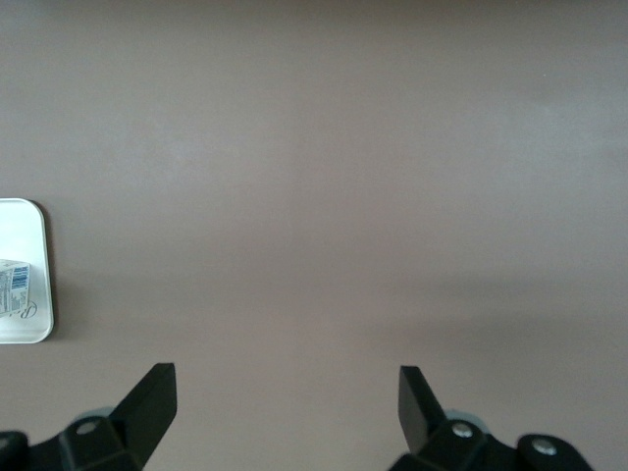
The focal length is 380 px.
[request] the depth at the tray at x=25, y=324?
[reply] 57.4cm
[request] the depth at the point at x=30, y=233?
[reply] 56.1cm
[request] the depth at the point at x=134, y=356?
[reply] 58.2cm
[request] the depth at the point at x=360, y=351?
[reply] 57.0cm
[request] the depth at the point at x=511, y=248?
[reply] 55.0cm
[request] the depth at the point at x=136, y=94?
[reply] 54.5cm
